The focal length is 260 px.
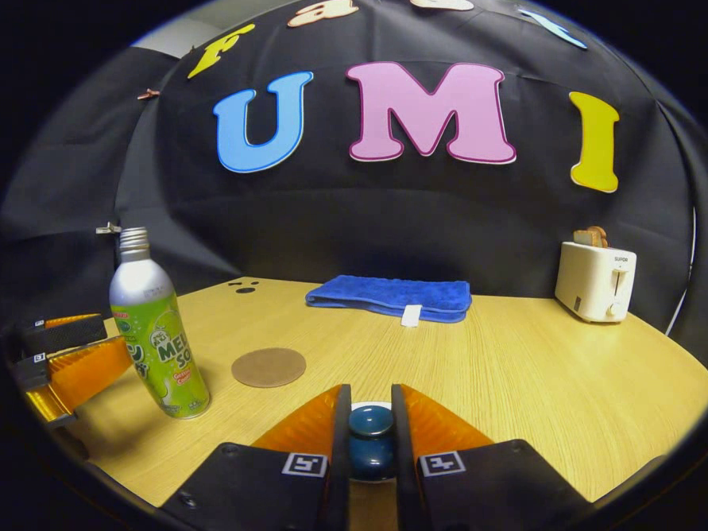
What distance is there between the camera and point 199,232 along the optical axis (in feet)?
2.61

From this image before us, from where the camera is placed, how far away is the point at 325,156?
1.896 ft

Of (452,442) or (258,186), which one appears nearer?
(452,442)

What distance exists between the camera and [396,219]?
23.61 inches

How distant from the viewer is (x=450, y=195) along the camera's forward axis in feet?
1.76

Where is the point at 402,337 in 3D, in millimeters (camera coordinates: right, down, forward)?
(80, 135, 400)

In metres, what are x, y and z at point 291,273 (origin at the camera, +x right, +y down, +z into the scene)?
(-0.193, 0.028, 0.763)

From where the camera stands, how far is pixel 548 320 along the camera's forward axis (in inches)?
15.71

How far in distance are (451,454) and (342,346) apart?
32.8 centimetres

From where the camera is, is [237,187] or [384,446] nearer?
[384,446]

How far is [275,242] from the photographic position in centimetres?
72.6

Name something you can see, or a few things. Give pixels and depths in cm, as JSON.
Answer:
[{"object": "dark-blue teacup lid knob", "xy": [370, 439], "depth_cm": 8.9}]

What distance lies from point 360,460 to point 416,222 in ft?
1.88

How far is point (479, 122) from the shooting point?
1.426 ft

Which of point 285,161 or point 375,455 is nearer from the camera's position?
point 375,455

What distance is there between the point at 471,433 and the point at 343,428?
0.05 m

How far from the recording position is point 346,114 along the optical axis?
0.52 m

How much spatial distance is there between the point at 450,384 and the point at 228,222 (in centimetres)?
78.1
